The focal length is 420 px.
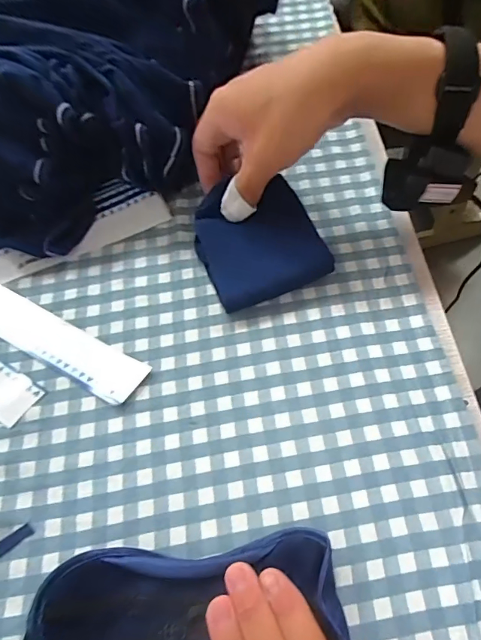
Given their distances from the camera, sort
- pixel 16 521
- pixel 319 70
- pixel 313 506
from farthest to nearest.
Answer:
pixel 319 70 → pixel 16 521 → pixel 313 506

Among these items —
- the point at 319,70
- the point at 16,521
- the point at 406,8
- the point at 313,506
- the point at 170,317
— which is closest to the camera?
the point at 313,506

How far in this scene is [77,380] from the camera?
0.315 m

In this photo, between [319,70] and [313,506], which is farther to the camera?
[319,70]

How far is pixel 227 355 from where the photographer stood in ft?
1.013

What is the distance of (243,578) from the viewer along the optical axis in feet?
0.669

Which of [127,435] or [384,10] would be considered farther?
[384,10]

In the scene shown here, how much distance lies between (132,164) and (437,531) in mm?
351

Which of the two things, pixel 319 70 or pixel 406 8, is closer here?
pixel 319 70

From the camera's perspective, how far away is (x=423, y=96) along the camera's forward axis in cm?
29.3

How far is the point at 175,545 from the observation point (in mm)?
233

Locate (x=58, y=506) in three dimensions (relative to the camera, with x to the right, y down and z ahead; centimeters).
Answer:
(-11.2, 11.9, 26.0)

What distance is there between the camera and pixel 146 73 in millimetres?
364

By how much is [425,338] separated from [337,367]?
6.8 centimetres

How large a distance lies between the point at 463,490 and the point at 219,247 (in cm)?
25.3

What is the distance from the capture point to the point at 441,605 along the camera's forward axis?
0.614 feet

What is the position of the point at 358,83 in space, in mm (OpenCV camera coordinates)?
(77, -140, 291)

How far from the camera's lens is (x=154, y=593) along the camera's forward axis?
20.9cm

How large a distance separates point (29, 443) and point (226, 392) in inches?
5.24

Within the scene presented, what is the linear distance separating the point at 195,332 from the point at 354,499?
0.552 ft

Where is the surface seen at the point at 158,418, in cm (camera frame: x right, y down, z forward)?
(-5.4, 7.1, 28.7)

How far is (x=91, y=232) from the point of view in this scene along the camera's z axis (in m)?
0.401
